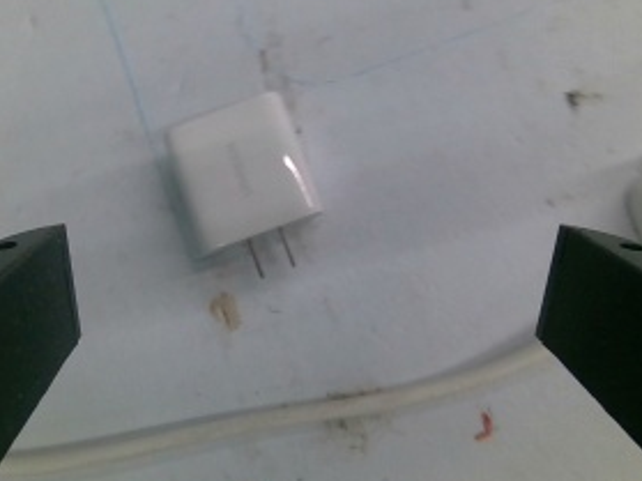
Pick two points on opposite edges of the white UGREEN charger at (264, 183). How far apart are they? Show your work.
Actual size ≈ 4.6 cm
Opposite edges: (188, 209), (308, 169)
Size in the image = √((308 − 188)² + (209 − 169)²) = 126 px
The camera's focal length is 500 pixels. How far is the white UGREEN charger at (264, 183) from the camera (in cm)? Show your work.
Distance from the camera = focal length × actual size / size in the image = 500 × 4.6 / 126 = 18.3 cm
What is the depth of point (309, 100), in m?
0.208
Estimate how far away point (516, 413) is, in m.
0.197
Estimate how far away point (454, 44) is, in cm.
20.5
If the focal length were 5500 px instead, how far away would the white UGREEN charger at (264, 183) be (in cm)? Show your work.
Distance from the camera = focal length × actual size / size in the image = 5500 × 4.6 / 126 = 200.8 cm
